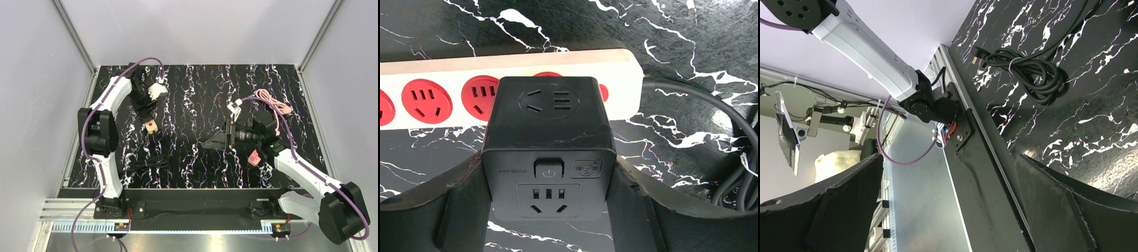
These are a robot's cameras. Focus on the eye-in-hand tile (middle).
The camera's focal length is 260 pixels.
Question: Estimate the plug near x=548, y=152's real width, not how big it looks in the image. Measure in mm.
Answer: Close to 57 mm.

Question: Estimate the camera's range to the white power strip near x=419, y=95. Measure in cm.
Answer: Roughly 18.6 cm from the viewpoint.

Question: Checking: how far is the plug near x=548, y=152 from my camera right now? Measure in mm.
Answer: Depth: 112 mm.

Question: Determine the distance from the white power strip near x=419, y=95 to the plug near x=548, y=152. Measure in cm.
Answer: 12.4 cm or so.

